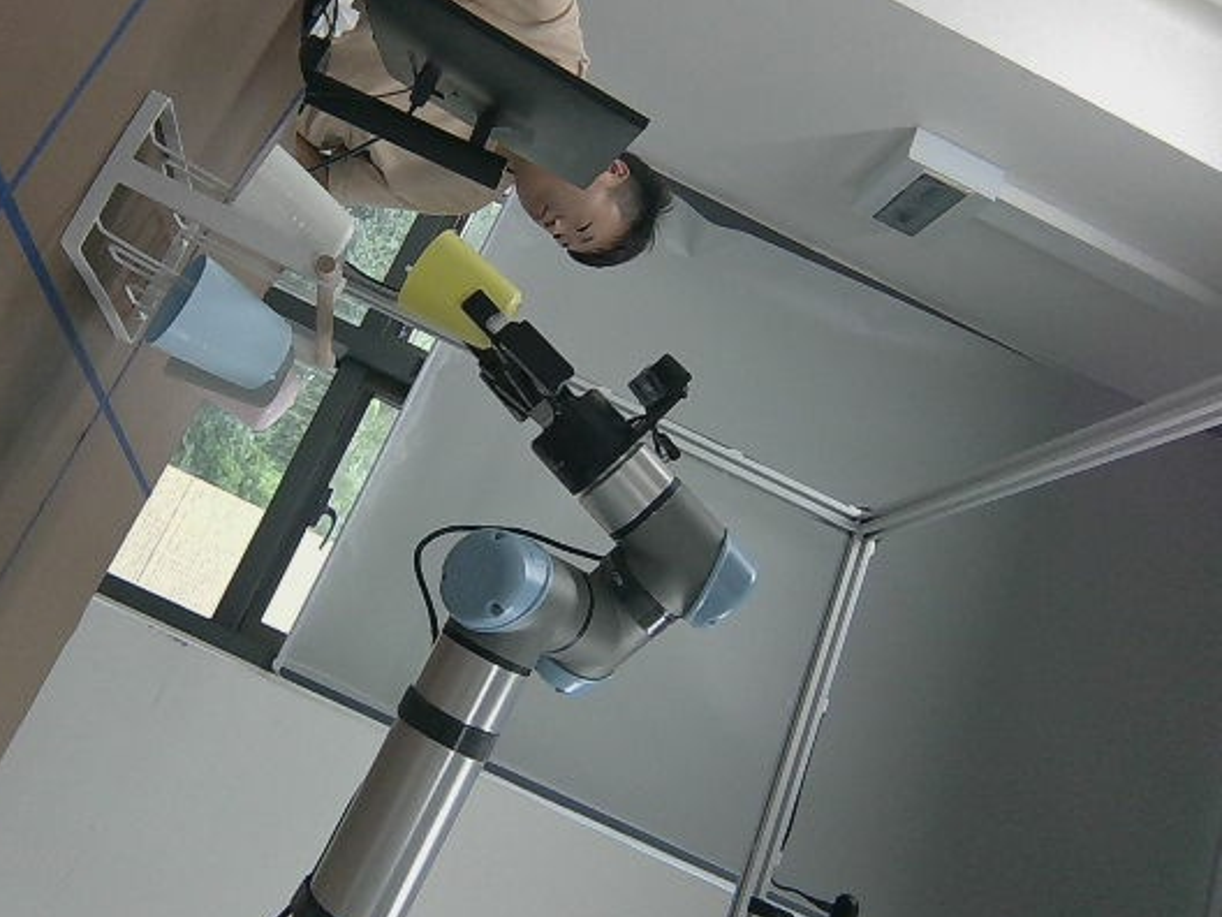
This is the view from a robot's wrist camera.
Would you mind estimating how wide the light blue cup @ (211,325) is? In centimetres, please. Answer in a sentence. For the light blue cup @ (211,325), the width is 6.5 cm.
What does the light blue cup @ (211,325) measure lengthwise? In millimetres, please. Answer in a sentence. The longest visible dimension of the light blue cup @ (211,325) is 94 mm.
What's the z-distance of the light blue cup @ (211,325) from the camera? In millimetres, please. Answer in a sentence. The distance between the lens and the light blue cup @ (211,325) is 744 mm.
